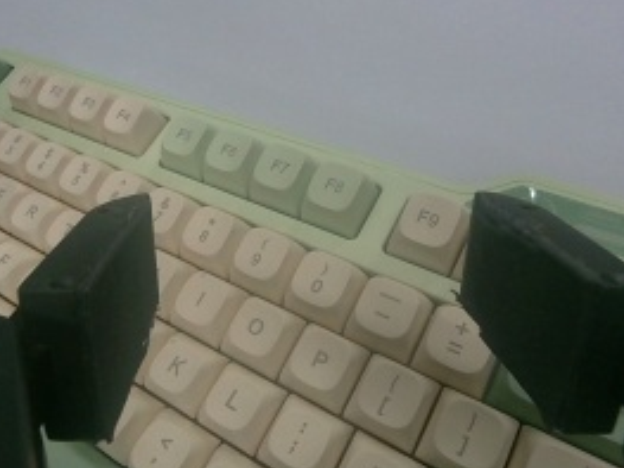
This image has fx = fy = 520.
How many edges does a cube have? Twelve edges.
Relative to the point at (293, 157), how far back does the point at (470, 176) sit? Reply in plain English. Just about 37 mm.
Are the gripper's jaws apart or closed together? They are apart.
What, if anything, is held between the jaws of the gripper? The gripper does not appear to be holding anything between its jaws.
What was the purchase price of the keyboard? The photo cannot show that.
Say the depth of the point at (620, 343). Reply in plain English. 74 mm or so.
